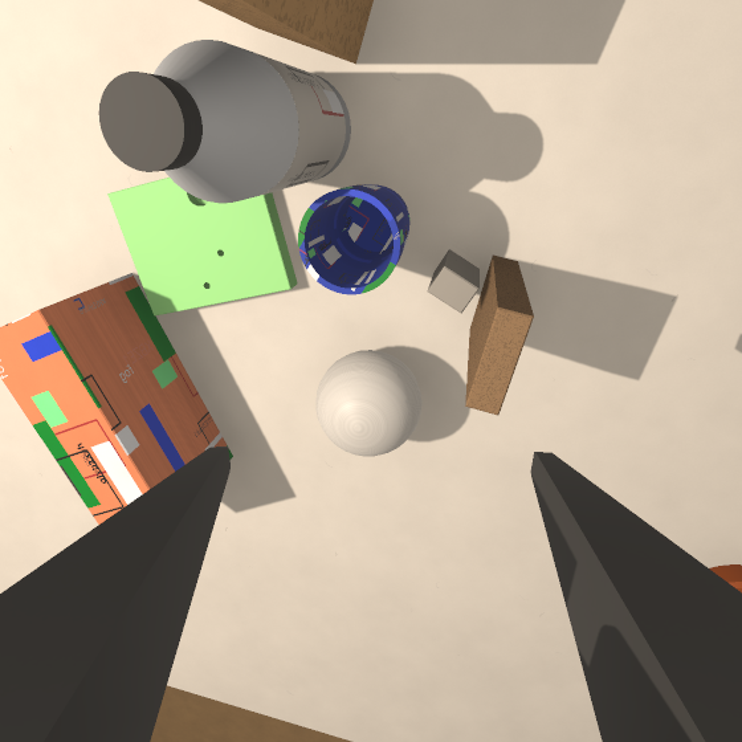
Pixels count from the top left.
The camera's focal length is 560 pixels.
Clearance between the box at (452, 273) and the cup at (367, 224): 2.3 cm
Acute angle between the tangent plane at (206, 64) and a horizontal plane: 63 degrees
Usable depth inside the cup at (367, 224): 7.9 cm
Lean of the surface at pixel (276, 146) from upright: 26 degrees
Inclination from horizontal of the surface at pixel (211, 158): 63 degrees
